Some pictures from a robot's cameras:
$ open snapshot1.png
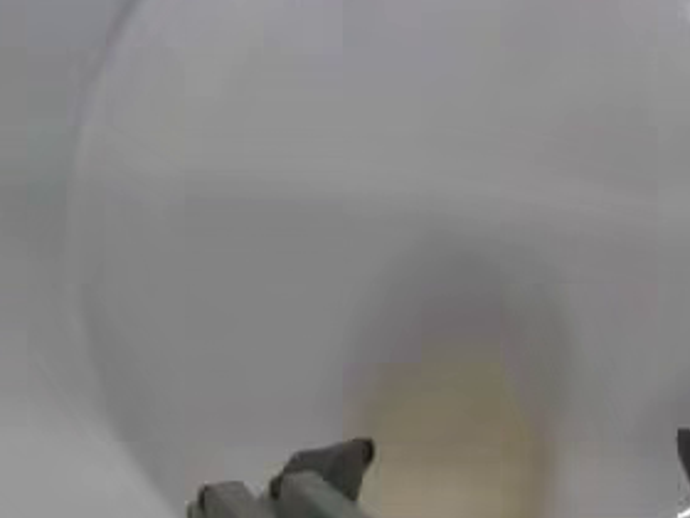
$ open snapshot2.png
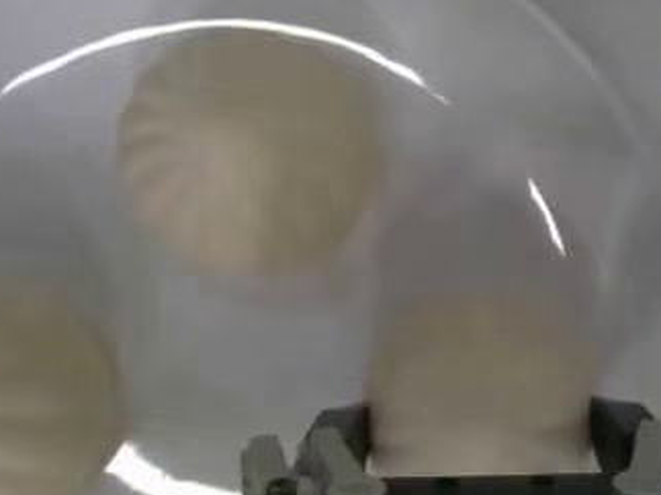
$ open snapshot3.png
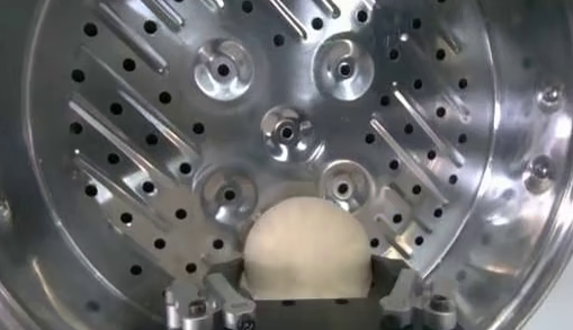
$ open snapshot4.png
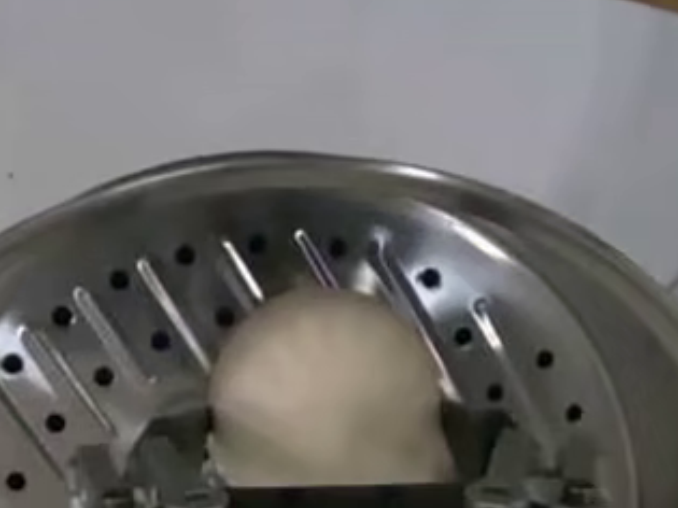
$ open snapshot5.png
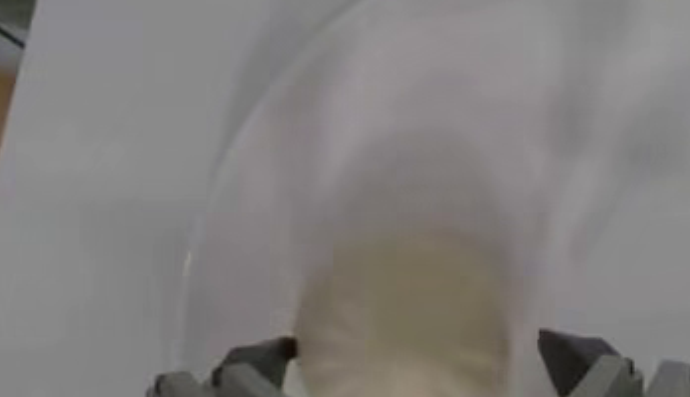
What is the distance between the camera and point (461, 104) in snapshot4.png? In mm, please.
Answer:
Approx. 401 mm
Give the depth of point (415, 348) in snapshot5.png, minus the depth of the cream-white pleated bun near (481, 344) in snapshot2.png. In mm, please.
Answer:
40 mm
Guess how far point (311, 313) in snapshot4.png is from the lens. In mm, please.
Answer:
Approx. 241 mm
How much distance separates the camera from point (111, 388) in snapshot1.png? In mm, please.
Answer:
Approx. 343 mm
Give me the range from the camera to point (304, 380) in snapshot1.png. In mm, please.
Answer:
Approx. 338 mm
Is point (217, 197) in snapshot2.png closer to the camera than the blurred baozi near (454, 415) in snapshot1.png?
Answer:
Yep
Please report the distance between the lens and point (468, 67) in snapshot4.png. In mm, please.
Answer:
Approx. 398 mm
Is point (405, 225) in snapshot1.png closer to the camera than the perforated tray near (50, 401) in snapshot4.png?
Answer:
Nope
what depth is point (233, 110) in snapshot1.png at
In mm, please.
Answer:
Approx. 339 mm
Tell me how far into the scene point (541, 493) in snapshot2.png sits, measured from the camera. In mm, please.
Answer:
Approx. 148 mm
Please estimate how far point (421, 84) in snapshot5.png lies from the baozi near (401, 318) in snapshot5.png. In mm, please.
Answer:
Approx. 95 mm
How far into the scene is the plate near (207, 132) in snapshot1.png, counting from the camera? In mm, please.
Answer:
Approx. 339 mm
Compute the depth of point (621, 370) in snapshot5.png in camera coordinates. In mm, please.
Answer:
Approx. 171 mm
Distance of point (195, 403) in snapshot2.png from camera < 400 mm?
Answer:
Yep
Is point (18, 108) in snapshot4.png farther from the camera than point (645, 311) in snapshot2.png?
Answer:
Yep
